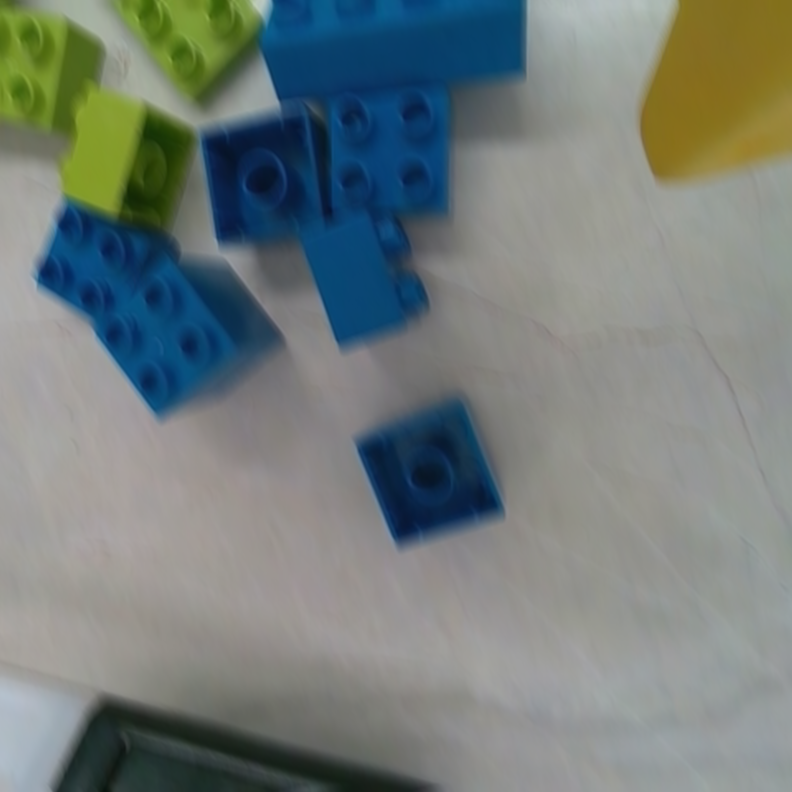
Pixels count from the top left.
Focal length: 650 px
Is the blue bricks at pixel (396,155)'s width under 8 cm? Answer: yes
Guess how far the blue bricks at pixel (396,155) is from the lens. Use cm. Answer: around 16.9 cm
